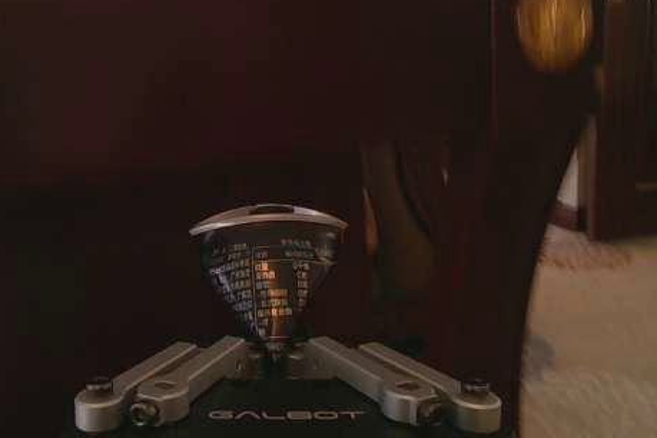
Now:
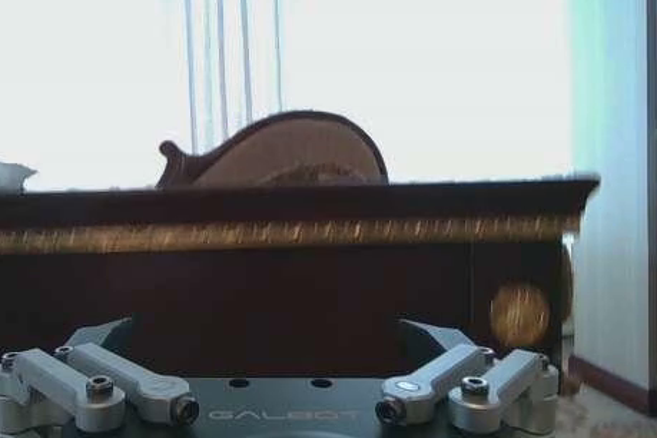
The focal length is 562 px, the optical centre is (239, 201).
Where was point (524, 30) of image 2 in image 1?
out of view
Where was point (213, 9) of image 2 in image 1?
out of view
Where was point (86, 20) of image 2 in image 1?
out of view
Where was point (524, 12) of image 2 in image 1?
out of view
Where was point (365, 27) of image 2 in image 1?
out of view
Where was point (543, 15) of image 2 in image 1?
out of view
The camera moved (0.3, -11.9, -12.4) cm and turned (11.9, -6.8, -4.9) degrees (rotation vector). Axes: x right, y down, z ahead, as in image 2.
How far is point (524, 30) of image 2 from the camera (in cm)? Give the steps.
Same point in image 1: out of view, so can't triangulate
Estimated depth ≈ 244.4 cm
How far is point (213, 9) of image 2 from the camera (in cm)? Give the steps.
Same point in image 1: out of view, so can't triangulate
Estimated depth ≈ 243.5 cm
